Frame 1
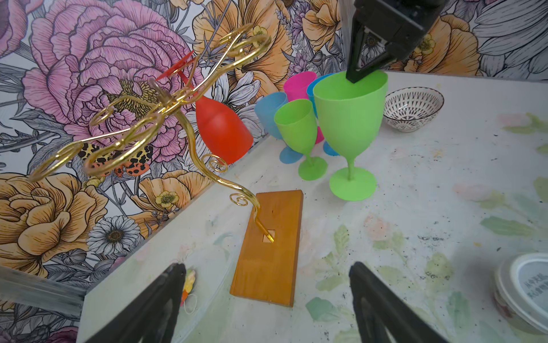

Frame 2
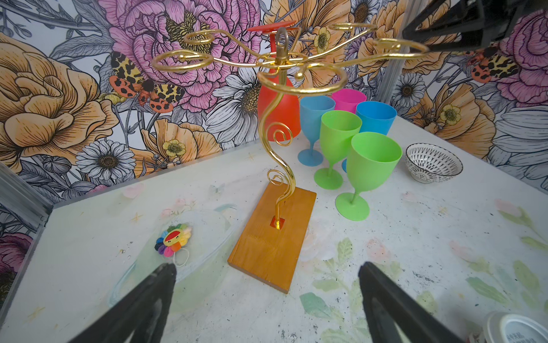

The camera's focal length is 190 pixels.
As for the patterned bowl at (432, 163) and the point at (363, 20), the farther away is the point at (363, 20).
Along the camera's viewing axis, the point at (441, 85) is 644 mm out.
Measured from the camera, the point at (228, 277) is 360 mm away.
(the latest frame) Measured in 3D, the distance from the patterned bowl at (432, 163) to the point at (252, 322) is 554 mm.
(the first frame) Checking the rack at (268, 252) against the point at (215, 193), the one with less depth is the rack at (268, 252).
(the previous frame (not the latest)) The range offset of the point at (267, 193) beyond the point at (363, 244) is 140 mm.
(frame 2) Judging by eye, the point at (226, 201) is 484 mm from the camera.
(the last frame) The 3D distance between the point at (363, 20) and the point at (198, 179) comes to 678 mm.
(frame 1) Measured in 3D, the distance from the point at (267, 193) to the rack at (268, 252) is 137 mm.
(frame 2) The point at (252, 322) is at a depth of 310 mm.
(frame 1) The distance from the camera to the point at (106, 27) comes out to 404 mm.
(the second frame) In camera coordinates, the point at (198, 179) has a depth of 541 mm.
